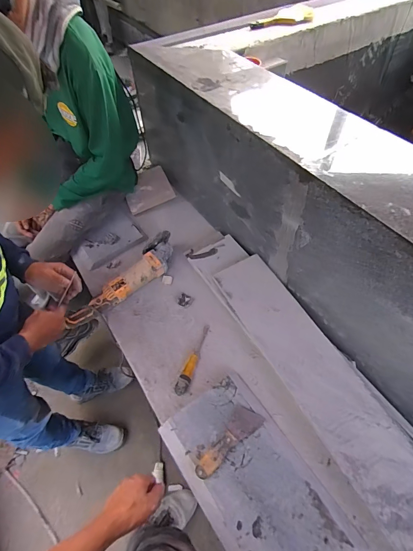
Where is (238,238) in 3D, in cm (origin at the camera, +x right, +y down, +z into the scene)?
(9.8, -11.4, 96.1)

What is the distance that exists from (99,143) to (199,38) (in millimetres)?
518

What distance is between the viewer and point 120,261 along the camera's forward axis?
1.04m

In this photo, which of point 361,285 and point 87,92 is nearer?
point 361,285

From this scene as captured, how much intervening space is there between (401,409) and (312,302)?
29.4 centimetres

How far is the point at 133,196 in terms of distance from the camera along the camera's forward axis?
1.18 metres

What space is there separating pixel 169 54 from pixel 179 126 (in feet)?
0.64

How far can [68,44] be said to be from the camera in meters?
0.75

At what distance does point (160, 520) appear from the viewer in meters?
1.17

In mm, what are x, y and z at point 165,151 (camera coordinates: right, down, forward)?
(-158, -471, 1200)

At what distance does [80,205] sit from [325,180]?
30.44 inches

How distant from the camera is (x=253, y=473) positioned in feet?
2.12

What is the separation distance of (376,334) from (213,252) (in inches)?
19.16

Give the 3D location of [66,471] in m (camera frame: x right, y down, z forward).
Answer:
(-0.606, 0.853, 1.367)

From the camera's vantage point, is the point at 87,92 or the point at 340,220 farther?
the point at 87,92

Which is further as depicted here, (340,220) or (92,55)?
(92,55)

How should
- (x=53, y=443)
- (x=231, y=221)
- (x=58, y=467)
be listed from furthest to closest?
(x=58, y=467), (x=53, y=443), (x=231, y=221)

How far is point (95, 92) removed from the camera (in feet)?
2.65

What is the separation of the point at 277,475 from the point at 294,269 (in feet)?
1.49

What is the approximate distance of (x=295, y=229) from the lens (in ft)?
2.30

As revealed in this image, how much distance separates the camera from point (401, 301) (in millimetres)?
547

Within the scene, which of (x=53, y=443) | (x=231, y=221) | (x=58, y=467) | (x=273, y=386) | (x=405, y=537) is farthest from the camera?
(x=58, y=467)

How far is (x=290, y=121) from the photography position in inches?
27.90
